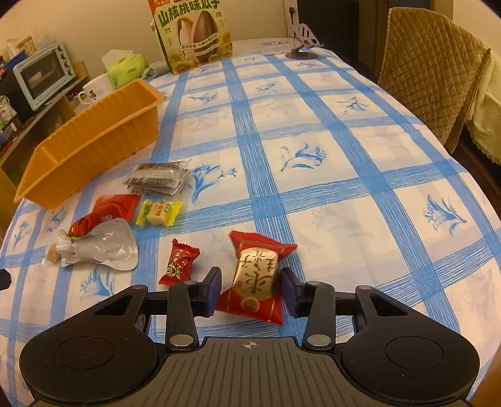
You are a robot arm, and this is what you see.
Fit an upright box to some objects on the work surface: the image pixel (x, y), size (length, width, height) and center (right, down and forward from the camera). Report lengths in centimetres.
- red snack packet: [254, 293], [5.2, 3.9, 4.5], [0.5, 5.1, 14.7] cm

